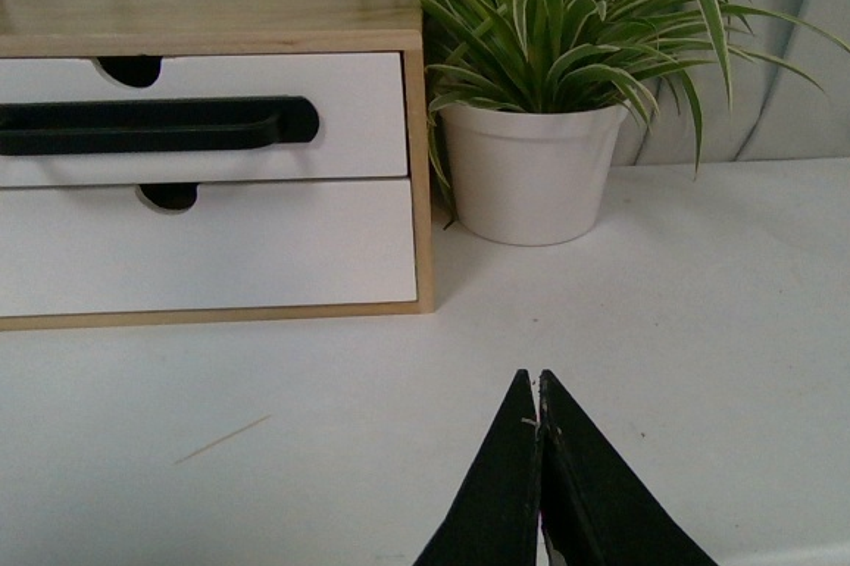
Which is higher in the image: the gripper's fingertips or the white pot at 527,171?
the white pot at 527,171

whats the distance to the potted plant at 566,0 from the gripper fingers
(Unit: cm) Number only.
38.4

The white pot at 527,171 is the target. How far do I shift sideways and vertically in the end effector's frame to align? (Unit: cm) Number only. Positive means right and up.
3.8, -11.9

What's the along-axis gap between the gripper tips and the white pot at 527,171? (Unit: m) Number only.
0.384

